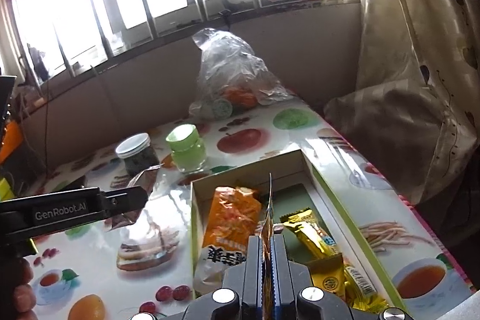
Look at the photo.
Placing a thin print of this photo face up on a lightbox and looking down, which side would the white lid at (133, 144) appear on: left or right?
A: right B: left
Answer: B
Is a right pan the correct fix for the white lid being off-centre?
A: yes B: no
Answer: B
